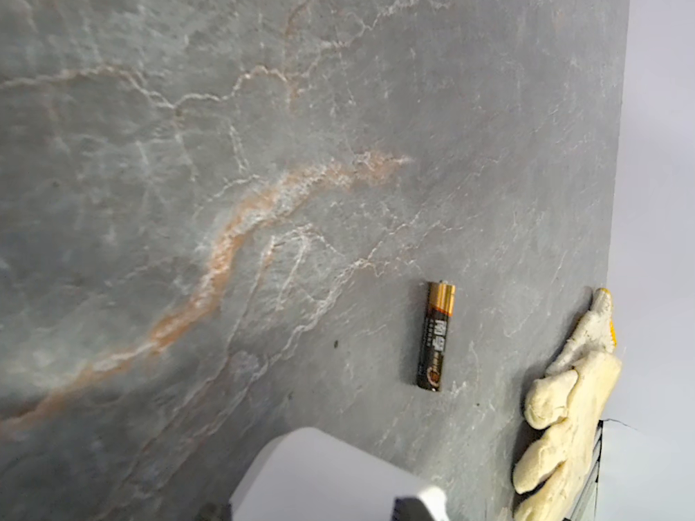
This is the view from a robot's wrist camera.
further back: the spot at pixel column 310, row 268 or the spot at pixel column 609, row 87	the spot at pixel column 609, row 87
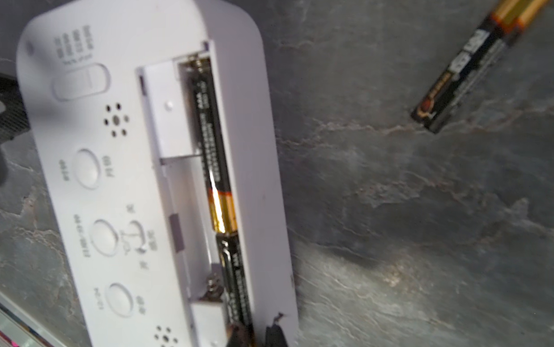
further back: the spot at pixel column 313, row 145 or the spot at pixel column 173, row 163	the spot at pixel column 313, row 145
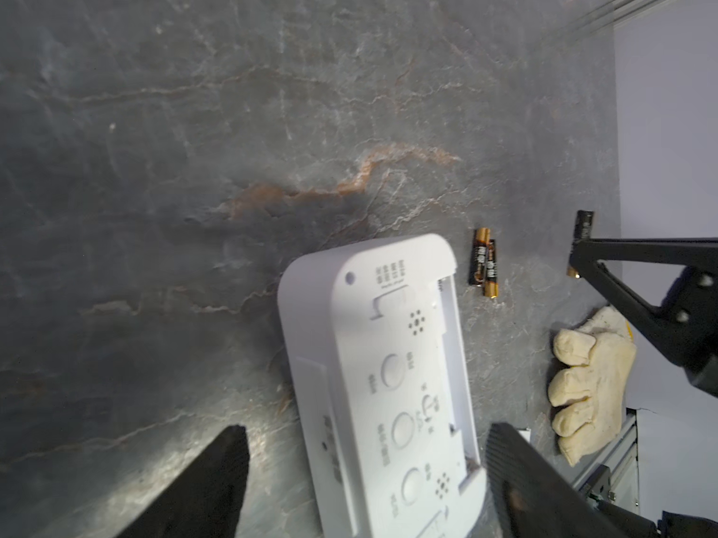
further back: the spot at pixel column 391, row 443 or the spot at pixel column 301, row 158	the spot at pixel column 301, row 158
